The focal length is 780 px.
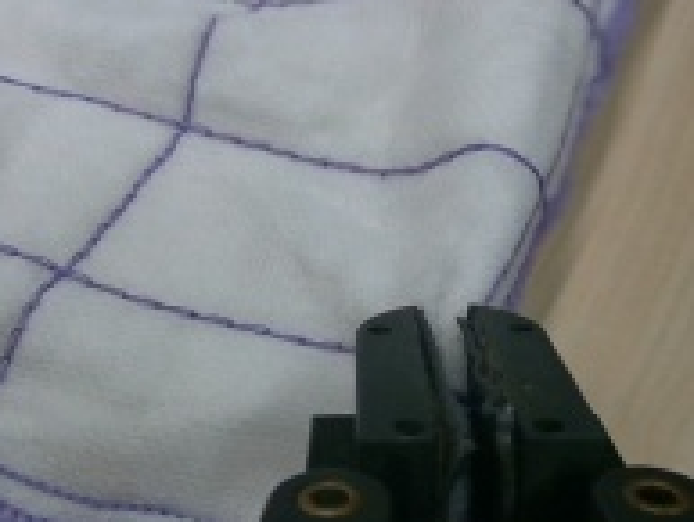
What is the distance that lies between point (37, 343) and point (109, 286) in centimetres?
1.5

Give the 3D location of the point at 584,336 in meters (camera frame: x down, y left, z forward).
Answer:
(0.014, -0.043, 0.138)

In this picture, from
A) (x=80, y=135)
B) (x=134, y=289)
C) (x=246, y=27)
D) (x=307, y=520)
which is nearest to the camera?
(x=307, y=520)

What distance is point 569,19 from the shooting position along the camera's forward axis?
174mm

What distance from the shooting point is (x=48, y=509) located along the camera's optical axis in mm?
98

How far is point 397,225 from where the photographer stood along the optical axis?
14.1 centimetres

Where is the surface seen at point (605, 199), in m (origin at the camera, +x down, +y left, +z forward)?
(-0.012, -0.052, 0.157)

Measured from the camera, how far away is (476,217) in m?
0.14

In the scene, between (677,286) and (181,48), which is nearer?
(677,286)

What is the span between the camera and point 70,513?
0.320 ft

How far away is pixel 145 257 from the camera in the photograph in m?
0.13

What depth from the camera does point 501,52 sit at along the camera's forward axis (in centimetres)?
16.5

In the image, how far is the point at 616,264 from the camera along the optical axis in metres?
0.15

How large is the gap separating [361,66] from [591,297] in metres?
0.07

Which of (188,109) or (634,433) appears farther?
(188,109)

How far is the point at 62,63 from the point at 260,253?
0.07 m

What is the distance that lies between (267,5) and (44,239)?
0.257ft

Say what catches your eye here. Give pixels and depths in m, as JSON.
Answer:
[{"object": "cloth", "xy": [66, 178], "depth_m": 0.145}]
